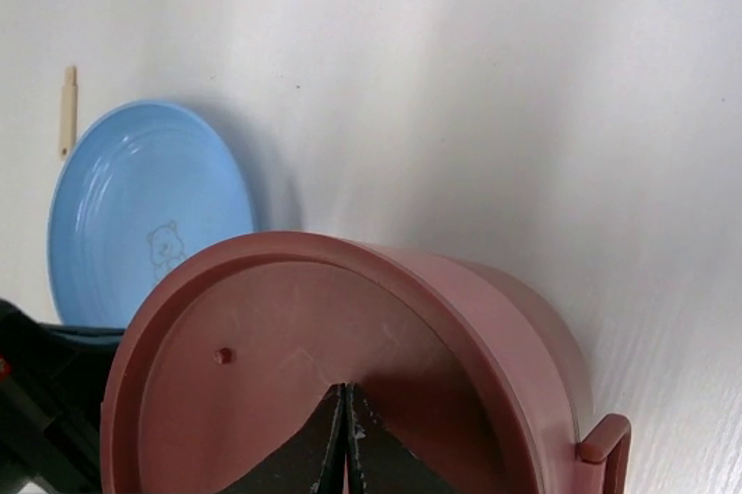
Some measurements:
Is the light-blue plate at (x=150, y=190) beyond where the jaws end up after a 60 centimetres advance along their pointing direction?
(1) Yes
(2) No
(2) No

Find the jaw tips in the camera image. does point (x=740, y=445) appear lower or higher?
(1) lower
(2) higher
(1) lower

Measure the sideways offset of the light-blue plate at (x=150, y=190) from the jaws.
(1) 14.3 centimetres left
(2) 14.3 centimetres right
(1) 14.3 centimetres left

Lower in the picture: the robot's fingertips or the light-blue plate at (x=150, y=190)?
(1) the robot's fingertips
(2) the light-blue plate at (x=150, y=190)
(1) the robot's fingertips

